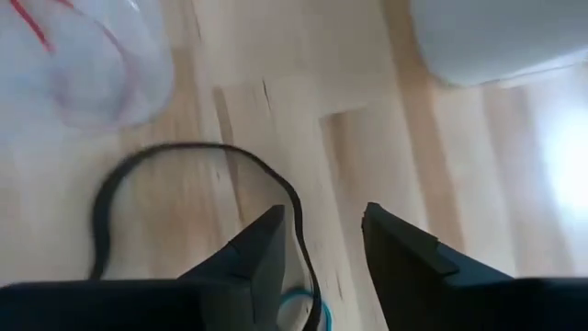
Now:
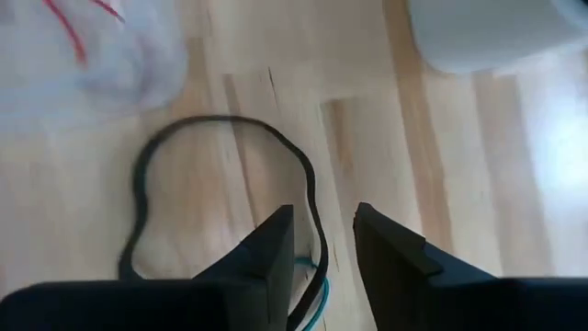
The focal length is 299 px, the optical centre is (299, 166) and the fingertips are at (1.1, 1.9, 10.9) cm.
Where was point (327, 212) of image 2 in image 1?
[324, 239]
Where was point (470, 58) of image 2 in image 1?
[481, 66]
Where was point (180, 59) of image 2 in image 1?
[165, 70]
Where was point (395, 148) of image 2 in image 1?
[401, 164]
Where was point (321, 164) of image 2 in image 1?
[320, 182]
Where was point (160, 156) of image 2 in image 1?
[134, 179]
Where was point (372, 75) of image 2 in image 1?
[374, 87]
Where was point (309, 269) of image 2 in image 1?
[307, 300]
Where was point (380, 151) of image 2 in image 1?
[385, 167]
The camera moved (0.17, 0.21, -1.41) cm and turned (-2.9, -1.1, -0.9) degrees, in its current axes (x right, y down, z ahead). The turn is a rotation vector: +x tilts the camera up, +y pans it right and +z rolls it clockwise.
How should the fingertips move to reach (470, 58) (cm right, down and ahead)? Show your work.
In image 1: (481, 66)
Lens distortion: small
With the camera's turn undone = (481, 66) rotated by (2.9, 1.1, 0.9) degrees = (494, 51)
Shift in x = 494 - 470 = 24 px
Pixels from centre = 494 - 299 = 195 px
Depth = (focal length * move right - pixels from centre * move ahead) / shift = (299 * 0.17 - 195 * (-1.41)) / 24 = (50.83 - (-274.95)) / 24 = 325.78 / 24 = 13.6 cm
Right of the camera: about 7.9 cm
Down from the camera: about -5.0 cm
Offset = (right, down, depth) - fingertips = (7.9, -5.0, 13.6) - (1.1, 1.9, 10.9) = (6.8, -6.9, 2.7) cm
Between the fingers? no
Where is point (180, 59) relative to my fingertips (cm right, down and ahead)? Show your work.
In image 1: (165, 70)
Lens distortion: small
With the camera's turn undone = (165, 70) rotated by (2.9, 1.1, 0.9) degrees = (171, 52)
Shift in x = 171 - 180 = -9 px, too small to triangulate
Estimated depth: about 14.6 cm
Right of the camera = (x - centre x) * depth / focal length = (180 - 299) * 14.6 / 299 = -5.8 cm
Down from the camera = (y - centre y) * depth / focal length = (59 - 166) * 14.6 / 299 = -5.2 cm
Offset = (right, down, depth) - fingertips = (-5.8, -5.2, 14.6) - (1.1, 1.9, 10.9) = (-6.9, -7.1, 3.7) cm
Between the fingers? no
